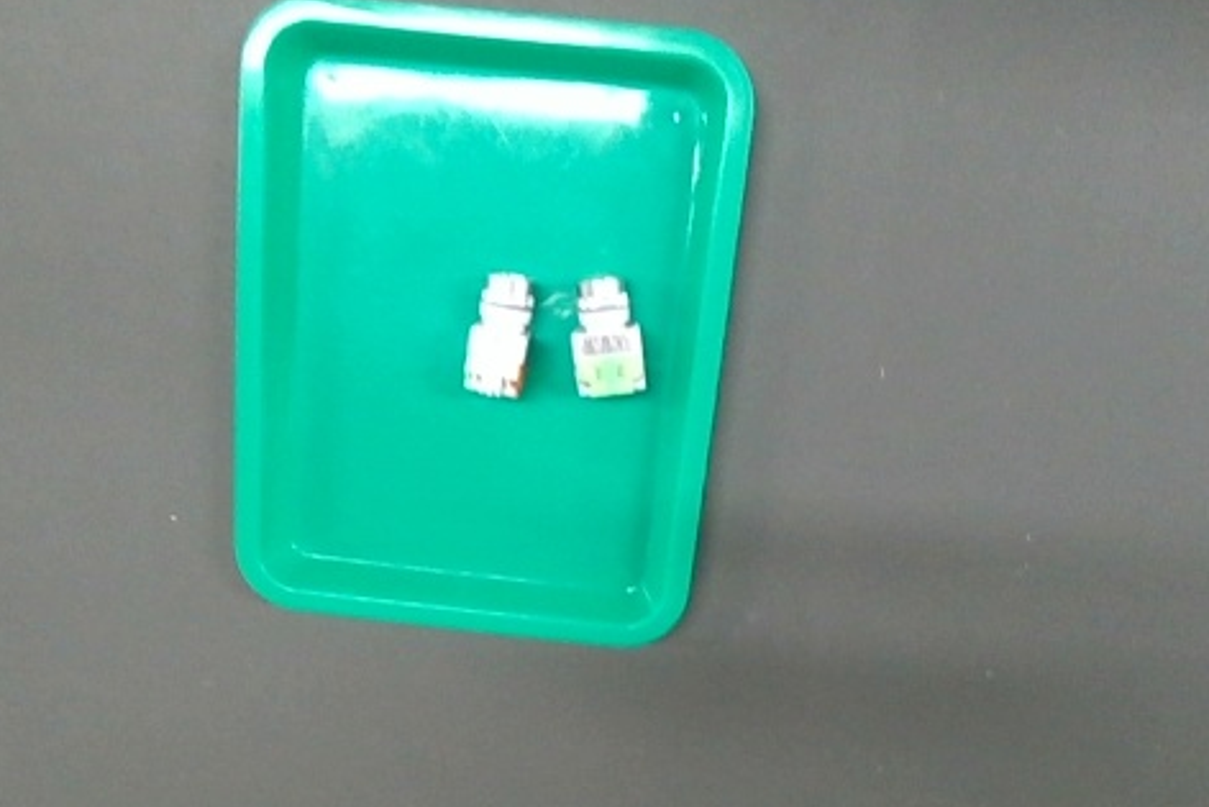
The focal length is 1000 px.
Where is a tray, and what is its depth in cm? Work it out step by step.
Position in the image: (329, 500)
Edges: (444, 625), (505, 13)
Apparent size = √((505 - 444)² + (625 - 13)²) = 615 px
Physical size ≈ 33.3 cm
Distance from the camera = focal length · physical size / apparent size = 1000 · 33.3 / 615 = 54.1 cm
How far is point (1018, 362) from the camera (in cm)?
55.0
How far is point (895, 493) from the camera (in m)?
0.574
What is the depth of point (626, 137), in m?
0.531
